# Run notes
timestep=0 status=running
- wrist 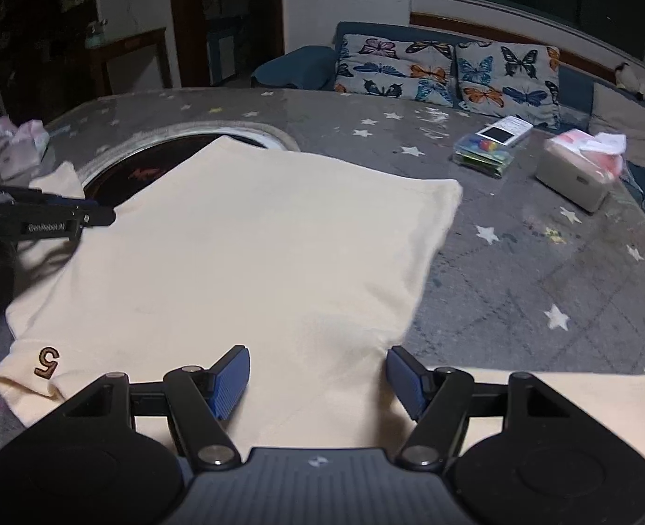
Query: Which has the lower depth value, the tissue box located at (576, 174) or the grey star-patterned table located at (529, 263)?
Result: Of the grey star-patterned table located at (529, 263) and the tissue box located at (576, 174), the one nearer the lens is the grey star-patterned table.
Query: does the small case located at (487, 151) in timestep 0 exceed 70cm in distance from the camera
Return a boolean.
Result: false
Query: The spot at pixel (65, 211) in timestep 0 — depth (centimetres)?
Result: The z-distance from the camera to the spot at pixel (65, 211) in timestep 0 is 21.3cm.
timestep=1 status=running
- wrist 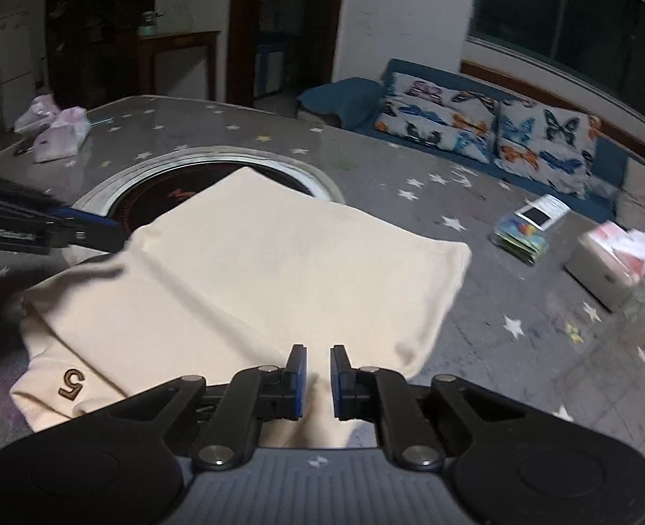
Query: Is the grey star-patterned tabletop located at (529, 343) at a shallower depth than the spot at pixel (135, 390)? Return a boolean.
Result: false
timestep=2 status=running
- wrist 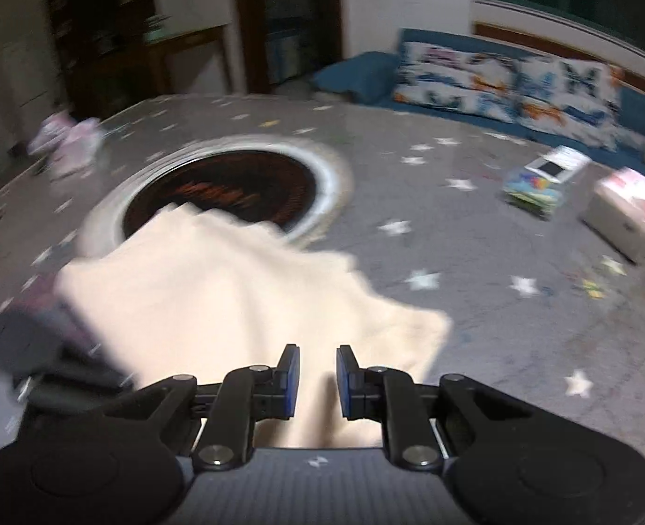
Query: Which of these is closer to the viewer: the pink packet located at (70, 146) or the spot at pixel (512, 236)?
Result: Checking the pink packet located at (70, 146) against the spot at pixel (512, 236), the one with less depth is the spot at pixel (512, 236).
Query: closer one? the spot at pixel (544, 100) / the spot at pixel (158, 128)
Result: Of the spot at pixel (544, 100) and the spot at pixel (158, 128), the camera is closer to the spot at pixel (158, 128).
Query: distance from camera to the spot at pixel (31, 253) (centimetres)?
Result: The spot at pixel (31, 253) sits 32.7cm from the camera.
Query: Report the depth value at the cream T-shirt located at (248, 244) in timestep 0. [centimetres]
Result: The cream T-shirt located at (248, 244) in timestep 0 lies at roughly 25.3cm from the camera.
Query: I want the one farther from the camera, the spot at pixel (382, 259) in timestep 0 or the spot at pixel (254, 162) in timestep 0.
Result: Checking the spot at pixel (382, 259) in timestep 0 against the spot at pixel (254, 162) in timestep 0, the farther from the camera turns out to be the spot at pixel (254, 162) in timestep 0.
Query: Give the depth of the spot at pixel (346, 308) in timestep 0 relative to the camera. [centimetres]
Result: The distance between the lens and the spot at pixel (346, 308) in timestep 0 is 20.7cm.
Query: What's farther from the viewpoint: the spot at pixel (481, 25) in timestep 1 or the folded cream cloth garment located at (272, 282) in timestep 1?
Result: For the spot at pixel (481, 25) in timestep 1 versus the folded cream cloth garment located at (272, 282) in timestep 1, the deeper object is the spot at pixel (481, 25) in timestep 1.
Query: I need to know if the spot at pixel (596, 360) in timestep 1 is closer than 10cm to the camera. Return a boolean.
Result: false
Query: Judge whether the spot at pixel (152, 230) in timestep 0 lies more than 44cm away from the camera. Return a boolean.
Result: false
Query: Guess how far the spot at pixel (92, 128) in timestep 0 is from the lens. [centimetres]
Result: Along the camera's viewing axis, the spot at pixel (92, 128) in timestep 0 is 51.8cm out.
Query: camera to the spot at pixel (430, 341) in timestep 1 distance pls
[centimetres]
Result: The spot at pixel (430, 341) in timestep 1 has a depth from the camera of 23.3cm.
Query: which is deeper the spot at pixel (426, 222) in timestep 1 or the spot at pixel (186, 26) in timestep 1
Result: Comparing the spot at pixel (186, 26) in timestep 1 and the spot at pixel (426, 222) in timestep 1, the more distant object is the spot at pixel (186, 26) in timestep 1.
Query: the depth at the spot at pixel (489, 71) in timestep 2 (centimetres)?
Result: The distance between the lens and the spot at pixel (489, 71) in timestep 2 is 147.5cm.
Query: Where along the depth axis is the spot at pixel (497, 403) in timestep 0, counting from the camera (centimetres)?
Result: The z-distance from the camera to the spot at pixel (497, 403) in timestep 0 is 8.3cm.
